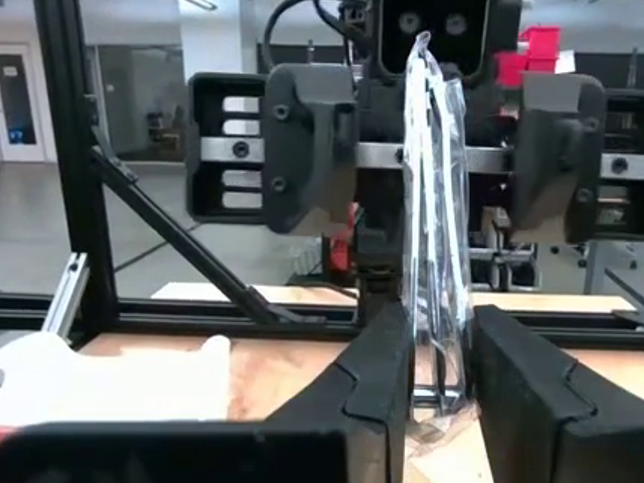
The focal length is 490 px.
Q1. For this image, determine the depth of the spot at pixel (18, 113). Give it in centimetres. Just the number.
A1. 517.9

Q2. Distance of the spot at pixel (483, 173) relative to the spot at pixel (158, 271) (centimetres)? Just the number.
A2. 327.3

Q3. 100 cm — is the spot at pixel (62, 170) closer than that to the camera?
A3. Yes

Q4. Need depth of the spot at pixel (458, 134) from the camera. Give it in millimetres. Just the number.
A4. 126

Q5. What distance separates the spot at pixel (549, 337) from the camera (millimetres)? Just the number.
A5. 574

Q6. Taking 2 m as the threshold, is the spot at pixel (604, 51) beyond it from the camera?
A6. Yes

